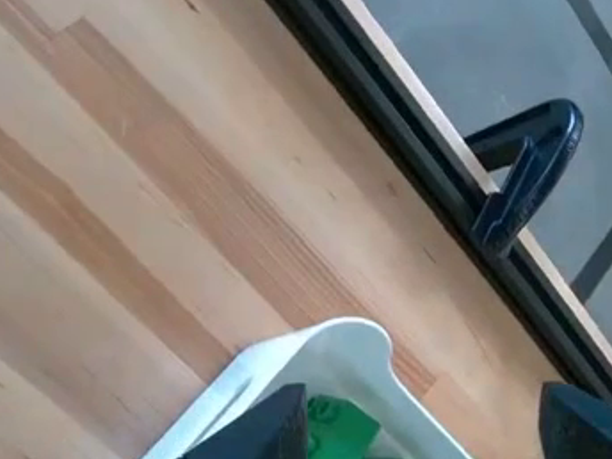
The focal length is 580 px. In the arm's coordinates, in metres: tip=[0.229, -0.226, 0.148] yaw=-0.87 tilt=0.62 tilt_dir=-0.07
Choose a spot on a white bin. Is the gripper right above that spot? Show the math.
White bin: at (349, 342)
Where the gripper would land: (255, 376)
Error right in the picture ≈ 0.026 m
Error up in the picture ≈ 0.014 m
Picture right, in the arm's axes = (cos(yaw), sin(yaw)) = (cos(-0.87), sin(-0.87)) = (0.645, -0.764)
Picture up, in the arm's axes = (-sin(yaw), cos(yaw)) = (0.764, 0.645)
Move = error right × picture right + error up × picture up = 0.026 × (0.645, -0.764) + 0.014 × (0.764, 0.645) = (0.027, -0.011) m
Target = tip + move = (0.229, -0.226) + (0.027, -0.011) = (0.256, -0.237) m
Length of the move = √(0.027² + (-0.011)²) = 0.029 m
Lined up (within 0.02 m)? 0.029 ≥ 0.02, so no
